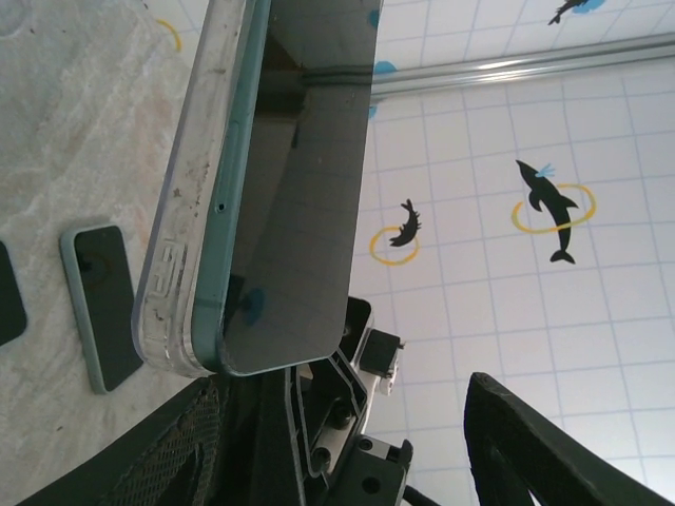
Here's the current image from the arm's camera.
jaw tip to the phone case seen at <66, 242> distance	33 cm.
